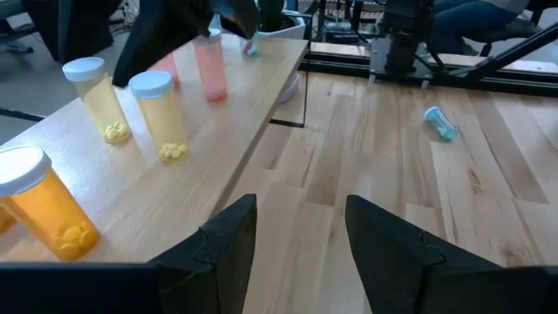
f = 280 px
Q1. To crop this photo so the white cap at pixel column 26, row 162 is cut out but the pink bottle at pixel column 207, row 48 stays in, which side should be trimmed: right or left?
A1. left

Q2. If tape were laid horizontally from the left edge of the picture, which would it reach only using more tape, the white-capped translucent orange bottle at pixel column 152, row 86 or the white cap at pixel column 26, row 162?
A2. the white-capped translucent orange bottle

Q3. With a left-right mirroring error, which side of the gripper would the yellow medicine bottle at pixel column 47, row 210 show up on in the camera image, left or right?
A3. right

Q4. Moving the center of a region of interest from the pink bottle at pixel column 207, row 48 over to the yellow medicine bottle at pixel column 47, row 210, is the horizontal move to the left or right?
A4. left

